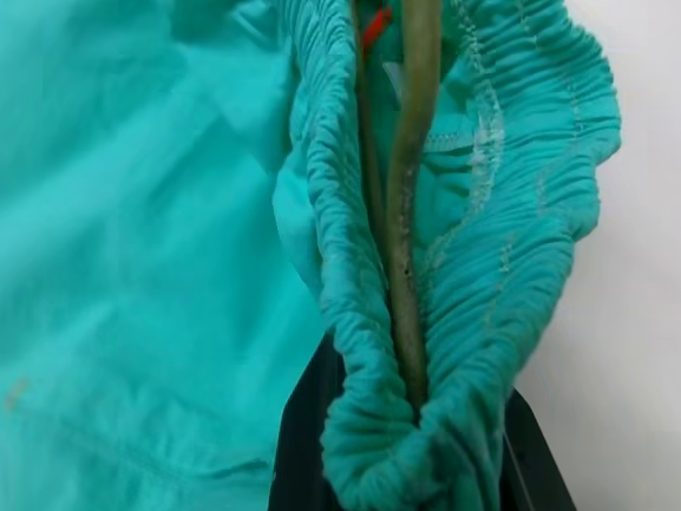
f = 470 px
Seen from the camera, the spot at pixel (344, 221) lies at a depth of 69 mm.
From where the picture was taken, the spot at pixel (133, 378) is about 125 mm away.
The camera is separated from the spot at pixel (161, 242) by 133 mm.
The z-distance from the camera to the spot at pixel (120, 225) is 134 mm.
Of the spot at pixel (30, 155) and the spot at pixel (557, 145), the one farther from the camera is the spot at pixel (30, 155).
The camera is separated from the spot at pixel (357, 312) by 64 mm.
